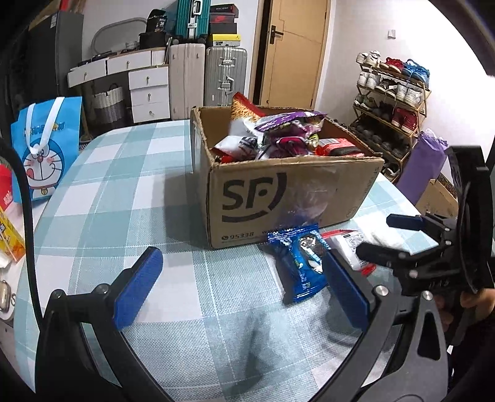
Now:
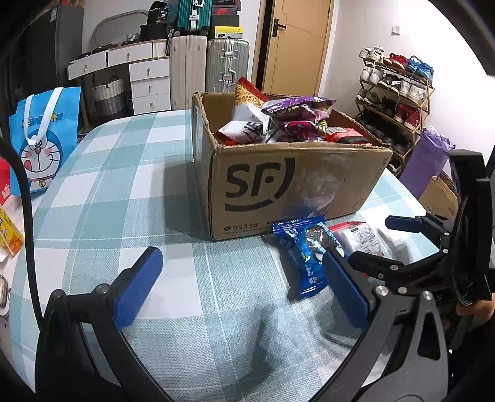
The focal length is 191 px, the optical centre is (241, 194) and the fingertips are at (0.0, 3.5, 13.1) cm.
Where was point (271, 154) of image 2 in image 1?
[264, 169]
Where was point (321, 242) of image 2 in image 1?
[314, 249]
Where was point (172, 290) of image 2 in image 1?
[172, 296]
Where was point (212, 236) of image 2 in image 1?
[211, 245]
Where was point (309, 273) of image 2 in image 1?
[302, 279]
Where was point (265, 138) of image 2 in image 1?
[258, 154]
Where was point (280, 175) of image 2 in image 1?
[273, 188]
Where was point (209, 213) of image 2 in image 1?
[208, 224]
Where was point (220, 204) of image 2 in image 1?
[217, 216]
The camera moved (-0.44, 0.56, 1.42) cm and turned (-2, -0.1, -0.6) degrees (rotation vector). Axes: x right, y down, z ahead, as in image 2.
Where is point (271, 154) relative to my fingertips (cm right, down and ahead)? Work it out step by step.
In image 1: (264, 169)
Lens distortion: small
Without the rotation = (264, 169) rotated by (2, 0.1, 0.6) degrees = (265, 162)
Parallax in y = 162 - 154 = 8 px, too small to triangulate
Estimated depth: about 15.8 cm
Right of the camera = (x - centre x) * depth / focal length = (271 - 241) * 15.8 / 191 = 2.5 cm
Down from the camera = (y - centre y) * depth / focal length = (154 - 194) * 15.8 / 191 = -3.3 cm
From the fingertips = (right, down, depth) - fingertips = (2.5, -3.3, 15.8) - (0.0, 3.5, 13.1) = (2.5, -6.8, 2.7) cm
Between the fingers? no
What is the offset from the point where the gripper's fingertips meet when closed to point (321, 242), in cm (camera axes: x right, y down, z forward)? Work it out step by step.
In image 1: (314, 249)
Lens distortion: small
Without the rotation = (314, 249) rotated by (2, 0.1, 0.6) degrees = (313, 243)
Parallax in x = 313 - 321 = -8 px, too small to triangulate
Estimated depth: about 20.5 cm
Right of the camera: about 9.5 cm
Down from the camera: about 5.7 cm
From the fingertips = (right, down, depth) - fingertips = (9.5, 5.7, 20.5) - (0.0, 3.5, 13.1) = (9.5, 2.2, 7.4) cm
Between the fingers? no
